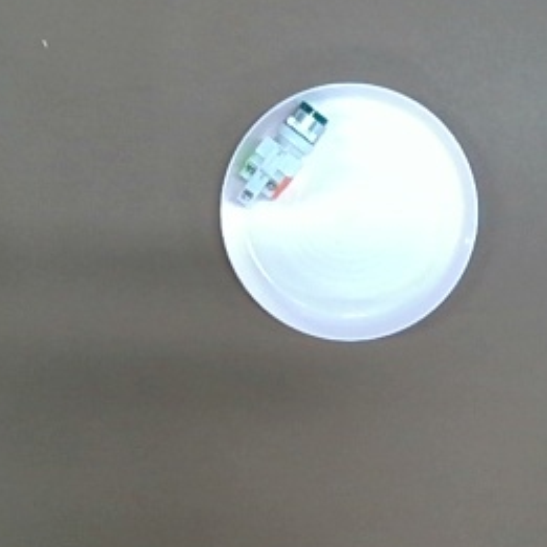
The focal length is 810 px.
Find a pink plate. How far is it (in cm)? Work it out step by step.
Location: (380, 248)
Edges: (221, 212), (478, 212)
Size in pixels = 478 − 221 = 257 px
Physical size ≈ 18.5 cm
Depth = focal length × physical size ÷ size in pixels = 810 × 18.5 ÷ 257 = 58.3 cm
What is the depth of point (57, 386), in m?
0.614
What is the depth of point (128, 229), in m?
0.599
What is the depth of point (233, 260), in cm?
58.6
